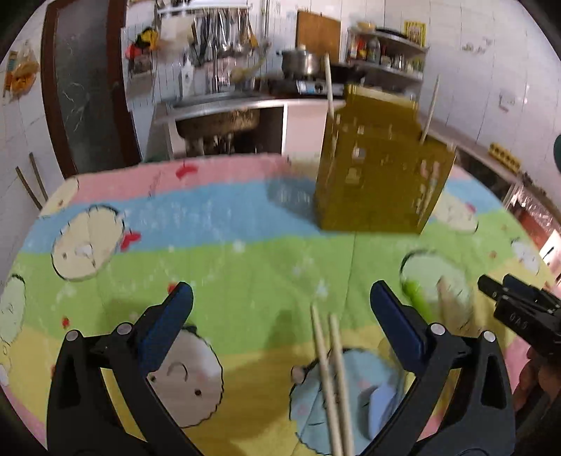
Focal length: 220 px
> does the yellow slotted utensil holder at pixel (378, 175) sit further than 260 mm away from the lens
no
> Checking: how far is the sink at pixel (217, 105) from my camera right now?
roughly 832 mm
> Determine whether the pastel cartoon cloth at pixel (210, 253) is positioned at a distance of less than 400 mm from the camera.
yes
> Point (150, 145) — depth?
roughly 1226 mm
